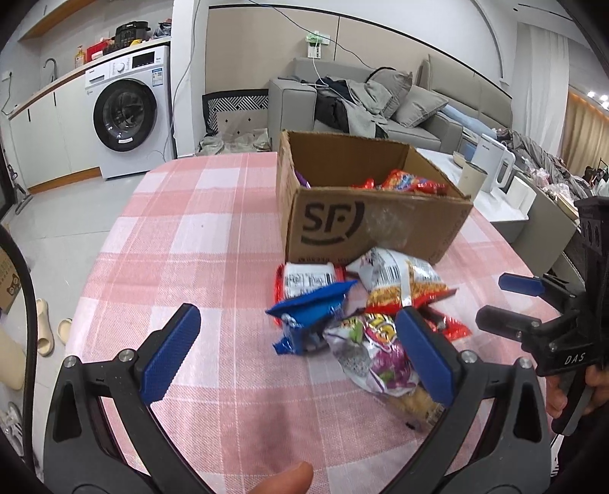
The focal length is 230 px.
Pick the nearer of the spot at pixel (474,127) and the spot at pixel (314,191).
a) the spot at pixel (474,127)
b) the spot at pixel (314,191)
b
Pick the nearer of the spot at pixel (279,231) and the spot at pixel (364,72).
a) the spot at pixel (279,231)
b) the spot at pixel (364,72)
a
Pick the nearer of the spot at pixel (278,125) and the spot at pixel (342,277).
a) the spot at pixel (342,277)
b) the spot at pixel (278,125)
a
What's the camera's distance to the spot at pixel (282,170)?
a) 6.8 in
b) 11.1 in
b
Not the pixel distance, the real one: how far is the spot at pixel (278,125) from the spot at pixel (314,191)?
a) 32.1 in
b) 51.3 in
b
